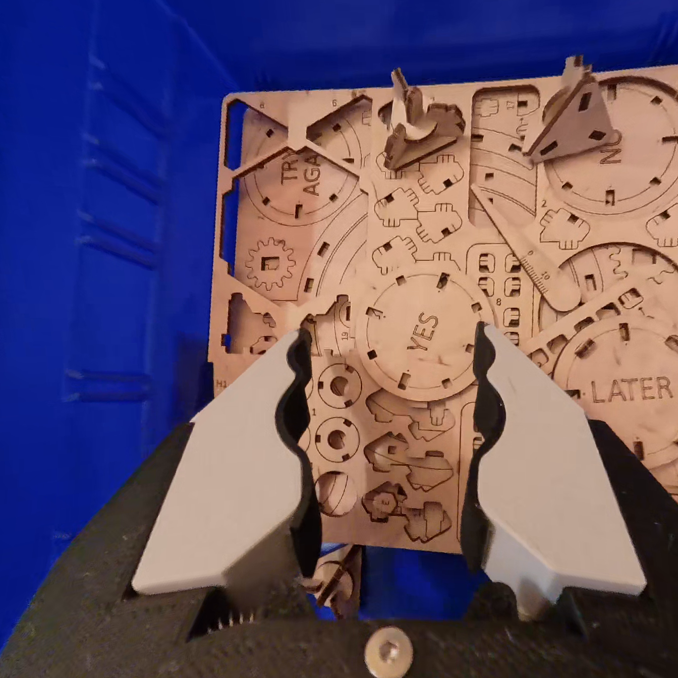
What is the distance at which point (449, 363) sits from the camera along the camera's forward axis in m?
0.149

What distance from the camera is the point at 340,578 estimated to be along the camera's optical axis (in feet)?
0.512

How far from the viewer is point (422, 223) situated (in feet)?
0.526

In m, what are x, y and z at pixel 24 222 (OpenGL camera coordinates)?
(-0.079, 0.029, -0.124)

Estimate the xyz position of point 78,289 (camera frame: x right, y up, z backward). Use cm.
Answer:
(-7.4, 1.3, -13.5)

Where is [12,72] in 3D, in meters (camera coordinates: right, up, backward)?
(-0.079, 0.065, -0.124)

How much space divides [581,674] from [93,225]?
0.520ft

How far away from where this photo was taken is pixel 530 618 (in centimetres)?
5.9

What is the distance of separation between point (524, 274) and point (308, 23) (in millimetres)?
120

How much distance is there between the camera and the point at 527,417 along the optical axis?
8.7cm

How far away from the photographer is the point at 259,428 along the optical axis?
0.305 feet

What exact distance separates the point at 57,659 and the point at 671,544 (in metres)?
0.091

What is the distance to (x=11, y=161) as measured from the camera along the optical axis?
122mm

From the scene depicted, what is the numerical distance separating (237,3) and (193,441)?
15.5 cm

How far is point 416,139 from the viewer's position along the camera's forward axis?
0.496 ft

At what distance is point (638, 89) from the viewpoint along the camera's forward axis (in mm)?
146
